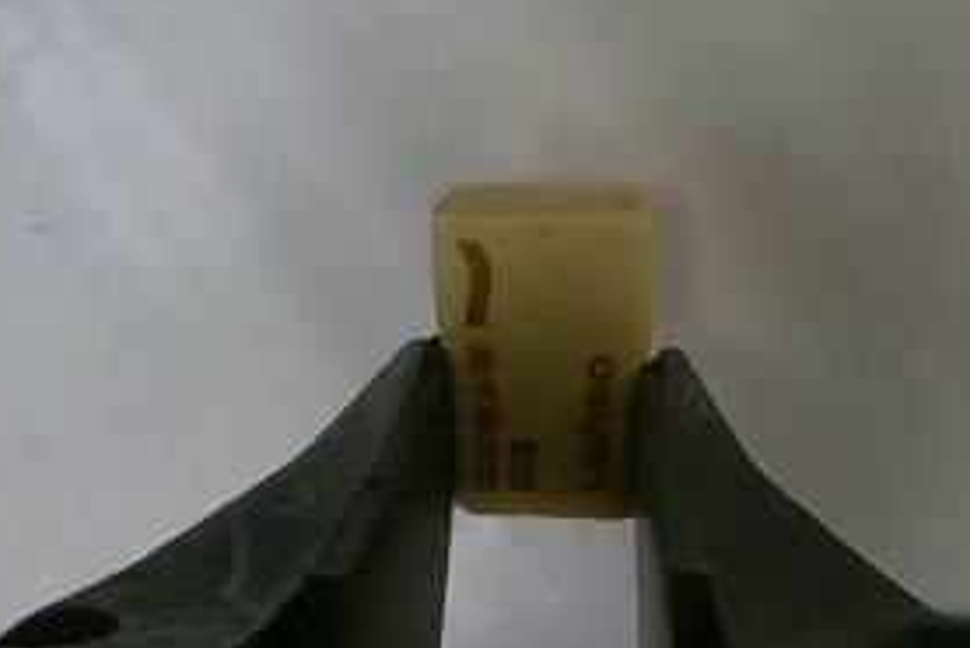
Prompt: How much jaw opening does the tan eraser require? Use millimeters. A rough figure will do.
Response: 20

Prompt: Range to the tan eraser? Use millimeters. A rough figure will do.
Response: 134

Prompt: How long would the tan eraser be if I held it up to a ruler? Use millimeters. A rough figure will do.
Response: 34

